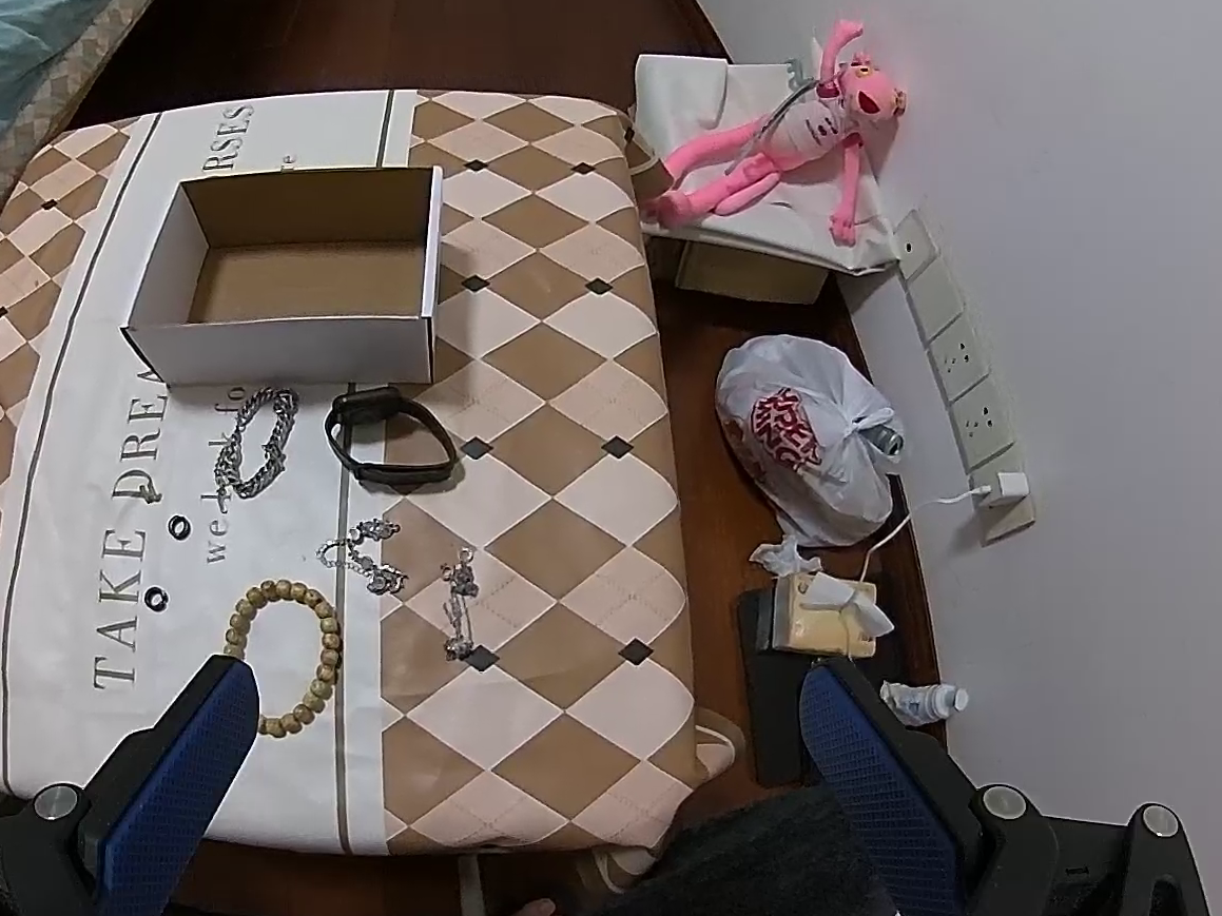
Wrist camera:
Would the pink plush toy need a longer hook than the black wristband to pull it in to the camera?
Yes.

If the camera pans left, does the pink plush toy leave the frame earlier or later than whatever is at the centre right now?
Earlier.

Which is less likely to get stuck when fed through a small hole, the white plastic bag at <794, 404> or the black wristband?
The black wristband.

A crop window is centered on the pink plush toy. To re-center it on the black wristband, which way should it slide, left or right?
Left.

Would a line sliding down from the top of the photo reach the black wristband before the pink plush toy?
No.

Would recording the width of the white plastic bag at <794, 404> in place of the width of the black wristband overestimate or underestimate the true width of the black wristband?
Overestimate.

